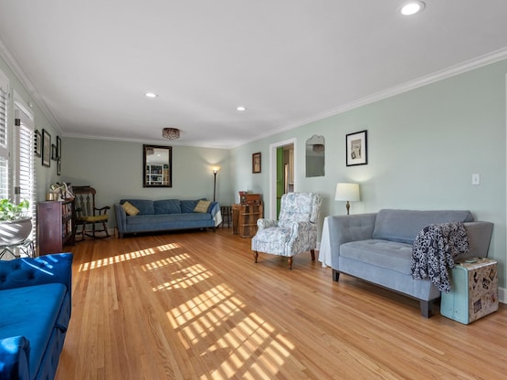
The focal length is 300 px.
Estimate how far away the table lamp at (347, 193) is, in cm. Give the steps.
Endpoints: (335, 192), (360, 192)
True size: about 33.9 cm
Apparent size = 360 - 335 = 25 px
Depth = focal length * true size / apparent size = 300 * 33.9 / 25 = 406.8 cm
